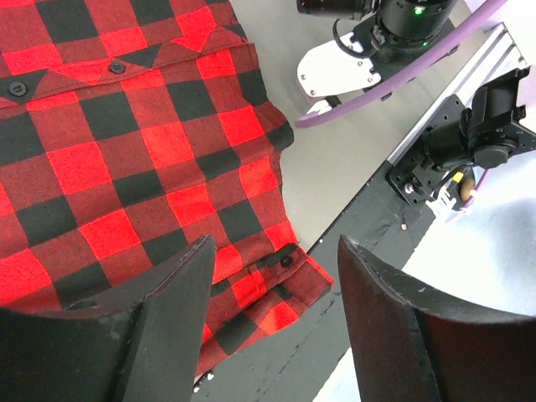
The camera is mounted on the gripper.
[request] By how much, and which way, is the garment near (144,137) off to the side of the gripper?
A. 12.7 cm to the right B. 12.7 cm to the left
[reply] B. 12.7 cm to the left
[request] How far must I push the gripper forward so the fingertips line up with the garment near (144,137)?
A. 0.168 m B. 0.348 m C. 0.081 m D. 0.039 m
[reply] A. 0.168 m
